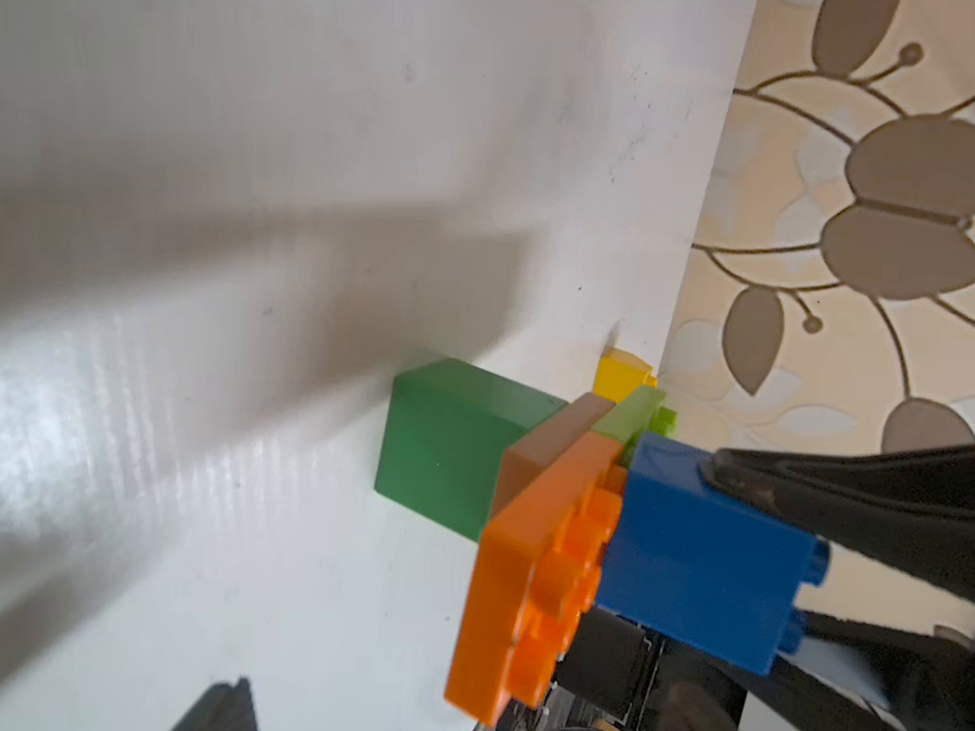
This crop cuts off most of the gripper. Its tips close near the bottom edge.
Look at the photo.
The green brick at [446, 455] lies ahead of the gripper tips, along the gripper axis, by 0.072 metres.
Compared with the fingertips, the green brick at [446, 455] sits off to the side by 0.003 metres to the left.
